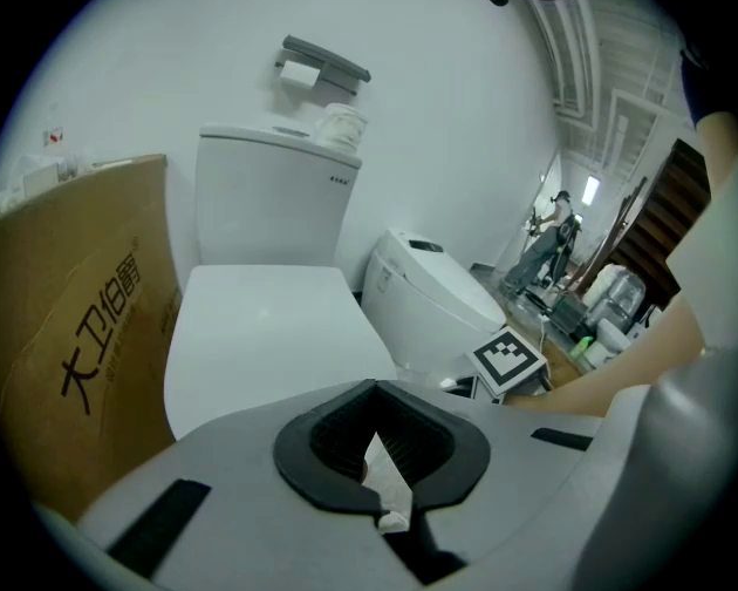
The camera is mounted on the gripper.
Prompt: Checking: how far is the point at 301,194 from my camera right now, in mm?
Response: 346

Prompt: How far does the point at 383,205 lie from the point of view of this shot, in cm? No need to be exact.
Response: 77

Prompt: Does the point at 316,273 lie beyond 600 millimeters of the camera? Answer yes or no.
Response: no

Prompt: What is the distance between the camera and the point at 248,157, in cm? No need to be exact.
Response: 25

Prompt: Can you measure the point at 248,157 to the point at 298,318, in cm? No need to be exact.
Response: 33

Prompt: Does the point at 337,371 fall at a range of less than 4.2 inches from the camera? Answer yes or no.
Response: no

